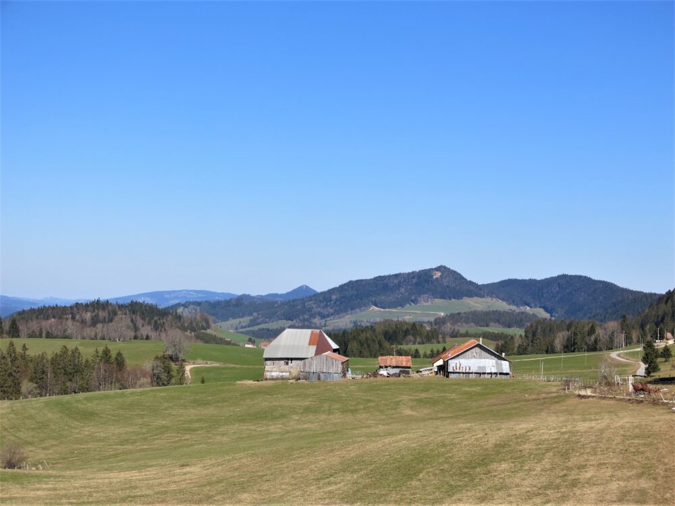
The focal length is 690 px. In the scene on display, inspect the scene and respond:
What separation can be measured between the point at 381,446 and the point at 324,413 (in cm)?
2961

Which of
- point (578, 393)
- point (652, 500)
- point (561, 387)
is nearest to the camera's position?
point (652, 500)

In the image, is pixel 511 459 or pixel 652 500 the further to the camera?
pixel 511 459

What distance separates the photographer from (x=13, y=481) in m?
44.1

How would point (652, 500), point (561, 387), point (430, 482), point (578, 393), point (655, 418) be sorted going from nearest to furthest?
point (652, 500), point (430, 482), point (655, 418), point (578, 393), point (561, 387)

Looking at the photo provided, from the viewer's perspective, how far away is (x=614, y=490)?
1247 inches

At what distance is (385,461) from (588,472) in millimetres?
12065

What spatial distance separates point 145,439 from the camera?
6794 centimetres

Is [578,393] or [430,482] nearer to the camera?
[430,482]

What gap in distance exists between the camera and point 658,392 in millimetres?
57781

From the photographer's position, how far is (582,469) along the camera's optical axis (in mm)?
34875

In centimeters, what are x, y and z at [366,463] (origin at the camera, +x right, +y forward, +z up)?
(177, 4156, -1271)

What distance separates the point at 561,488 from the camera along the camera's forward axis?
32781mm

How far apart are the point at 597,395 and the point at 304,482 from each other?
34704 millimetres

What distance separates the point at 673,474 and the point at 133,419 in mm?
61708

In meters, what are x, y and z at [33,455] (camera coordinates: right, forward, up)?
(-28.08, 63.72, -18.67)

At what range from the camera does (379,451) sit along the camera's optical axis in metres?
44.2

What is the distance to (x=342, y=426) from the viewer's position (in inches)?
2547

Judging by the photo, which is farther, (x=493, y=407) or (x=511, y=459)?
(x=493, y=407)

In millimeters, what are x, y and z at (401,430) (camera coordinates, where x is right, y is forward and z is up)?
(5021, 53750, -13855)

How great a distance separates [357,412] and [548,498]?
43764 mm

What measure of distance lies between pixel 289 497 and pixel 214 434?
32.4m

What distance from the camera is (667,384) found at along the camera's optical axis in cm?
7075
